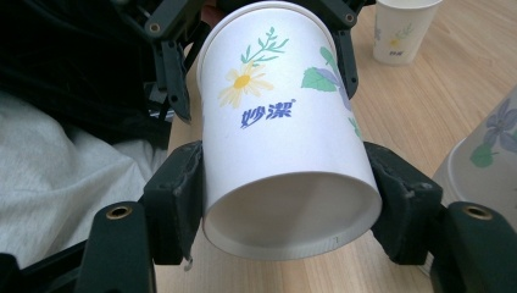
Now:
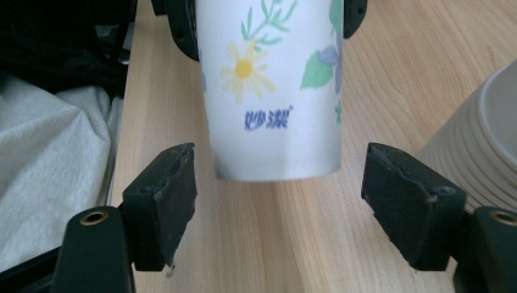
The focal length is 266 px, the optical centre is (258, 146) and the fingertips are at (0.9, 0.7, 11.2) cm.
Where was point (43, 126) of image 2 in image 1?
[108, 174]
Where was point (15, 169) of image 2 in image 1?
[85, 208]
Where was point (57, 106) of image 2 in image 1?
[116, 157]
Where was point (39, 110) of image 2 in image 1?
[102, 159]
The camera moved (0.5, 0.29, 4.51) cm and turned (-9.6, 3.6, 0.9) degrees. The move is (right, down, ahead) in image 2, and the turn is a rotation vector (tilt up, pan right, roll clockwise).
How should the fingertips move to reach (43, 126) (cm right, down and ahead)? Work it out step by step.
Same point in image 1: (108, 174)
Lens distortion: small
Without the rotation = (108, 174) rotated by (9.6, -3.6, -0.9) degrees = (86, 132)
Disparity in x = 86 - 43 = 43 px
Pixels from centre = 86 - 258 = -172 px
Depth = (focal length * move right - pixels from centre * move ahead) / disparity = (266 * 0.5 - (-172) * 4.51) / 43 = (133 - (-775.72)) / 43 = 908.72 / 43 = 21.1 cm
Right of the camera = (x - centre x) * depth / focal length = (43 - 258) * 21.1 / 266 = -17.1 cm
Down from the camera = (y - centre y) * depth / focal length = (126 - 146) * 21.1 / 266 = -1.6 cm
Offset = (right, down, depth) - fingertips = (-17.1, -1.6, 21.1) - (0.9, 0.7, 11.2) = (-18.0, -2.3, 9.9) cm
Between the fingers? no
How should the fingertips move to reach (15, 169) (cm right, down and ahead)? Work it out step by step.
Same point in image 1: (85, 208)
Lens distortion: small
Without the rotation = (85, 208) rotated by (9.6, -3.6, -0.9) degrees = (66, 167)
Disparity in x = 66 - 15 = 51 px
Pixels from centre = 66 - 258 = -192 px
Depth = (focal length * move right - pixels from centre * move ahead) / disparity = (266 * 0.5 - (-192) * 4.51) / 51 = (133 - (-865.92)) / 51 = 998.92 / 51 = 19.6 cm
Right of the camera ~ -18.1 cm
Down from the camera ~ 1.7 cm
Offset = (right, down, depth) - fingertips = (-18.1, 1.7, 19.6) - (0.9, 0.7, 11.2) = (-19.0, 1.0, 8.4) cm
Between the fingers? no
